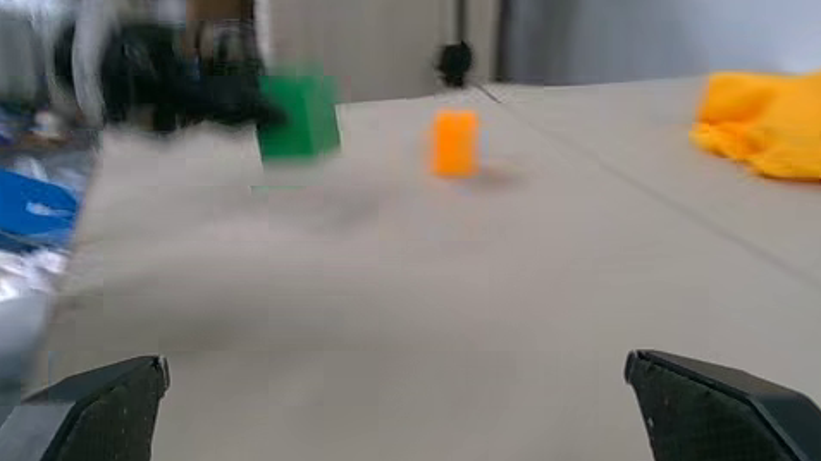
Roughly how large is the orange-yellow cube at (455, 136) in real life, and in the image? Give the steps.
Real span: about 5.2 cm
Edge pixels: (455, 110), (455, 176)
Span in the image = 176 - 110 = 66 px
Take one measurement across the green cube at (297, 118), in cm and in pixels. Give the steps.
Real span: about 4.6 cm
Edge pixels: (295, 75), (300, 159)
Span in the image = sqrt((300 - 295)^2 + (159 - 75)^2) = 84 px
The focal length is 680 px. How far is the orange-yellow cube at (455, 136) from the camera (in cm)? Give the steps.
Depth = focal length * real span / span in the image = 680 * 5.2 / 66 = 53.6 cm
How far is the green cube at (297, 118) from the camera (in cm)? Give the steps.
Depth = focal length * real span / span in the image = 680 * 4.6 / 84 = 37.2 cm
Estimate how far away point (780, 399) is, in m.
0.07
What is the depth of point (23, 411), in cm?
7.4
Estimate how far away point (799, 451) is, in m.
0.07
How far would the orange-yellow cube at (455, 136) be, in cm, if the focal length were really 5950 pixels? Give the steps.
Depth = focal length * real span / span in the image = 5950 * 5.2 / 66 = 468.8 cm
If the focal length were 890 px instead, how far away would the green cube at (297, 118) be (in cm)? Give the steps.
Depth = focal length * real span / span in the image = 890 * 4.6 / 84 = 48.7 cm
